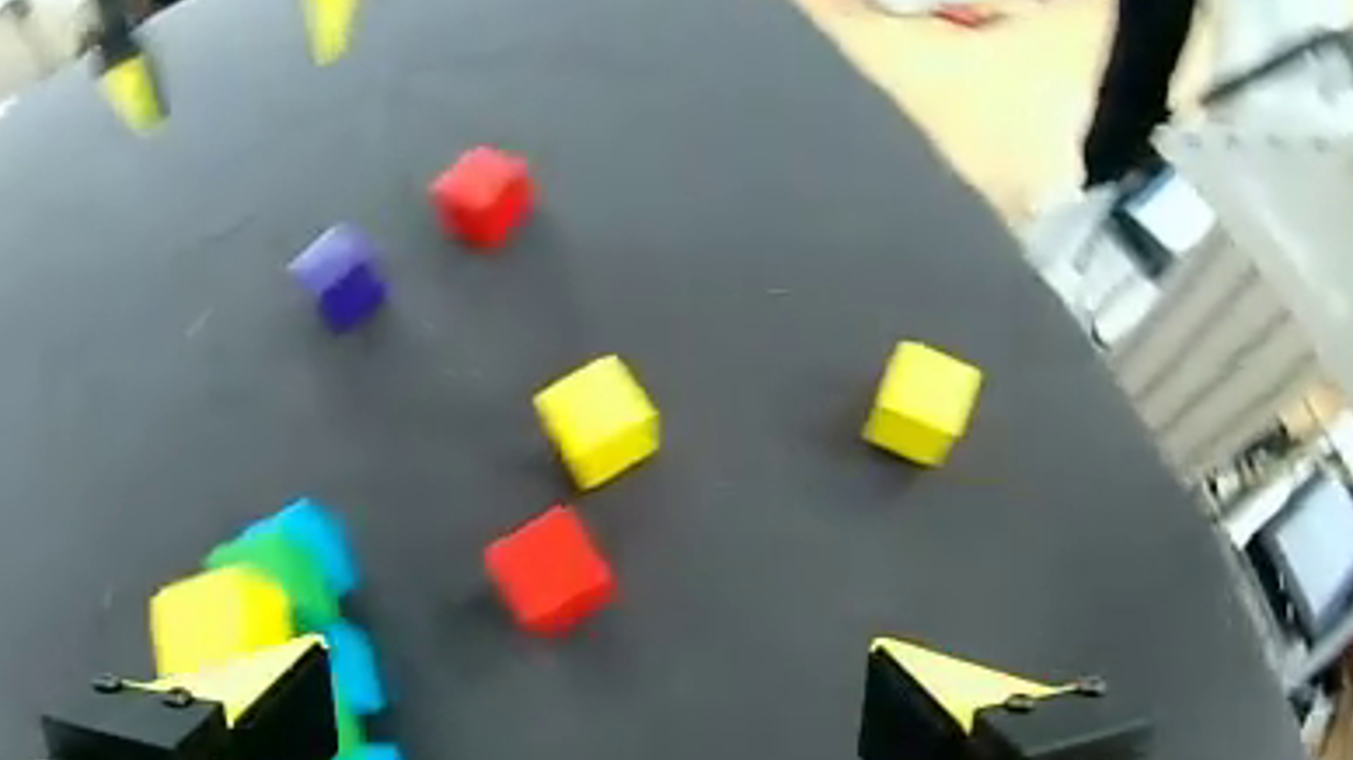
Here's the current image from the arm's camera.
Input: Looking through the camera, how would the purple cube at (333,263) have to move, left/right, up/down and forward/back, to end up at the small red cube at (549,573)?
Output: Right: 10 cm, down: 12 cm, back: 8 cm.
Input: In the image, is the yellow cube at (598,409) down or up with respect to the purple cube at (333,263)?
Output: Down.
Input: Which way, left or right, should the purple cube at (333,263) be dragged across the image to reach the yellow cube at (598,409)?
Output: Right.
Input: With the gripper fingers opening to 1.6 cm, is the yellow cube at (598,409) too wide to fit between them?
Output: Yes.
